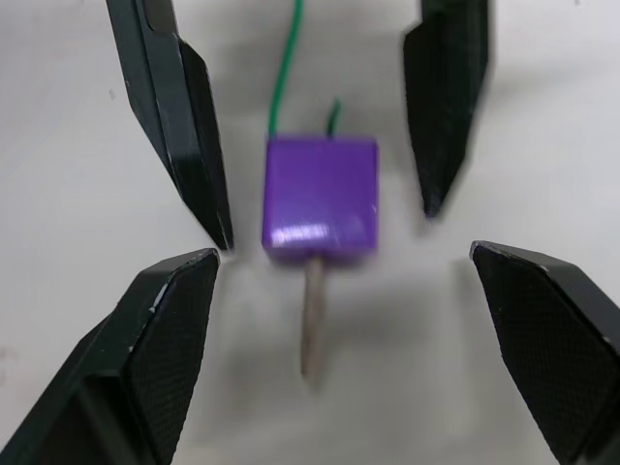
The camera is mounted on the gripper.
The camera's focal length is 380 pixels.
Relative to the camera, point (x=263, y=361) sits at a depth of 10.6 cm.
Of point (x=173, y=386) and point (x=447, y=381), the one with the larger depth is point (x=447, y=381).
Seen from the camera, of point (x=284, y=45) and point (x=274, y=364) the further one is point (x=284, y=45).
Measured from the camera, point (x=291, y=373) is 10.5 cm away.
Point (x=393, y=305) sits 11.3 cm from the camera.
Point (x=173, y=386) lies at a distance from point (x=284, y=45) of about 12.8 cm.
